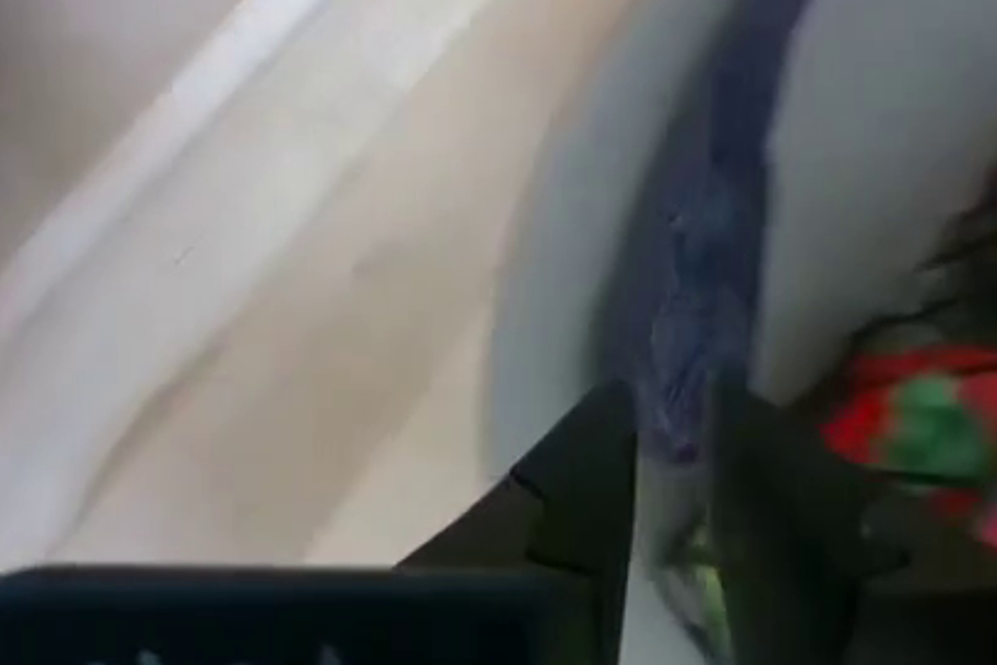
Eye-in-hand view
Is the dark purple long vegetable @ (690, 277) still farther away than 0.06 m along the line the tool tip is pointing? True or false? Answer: True
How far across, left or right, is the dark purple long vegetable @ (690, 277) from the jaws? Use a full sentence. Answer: The side-to-side move that centers the gripper on the dark purple long vegetable @ (690, 277) is 0.016 m right.
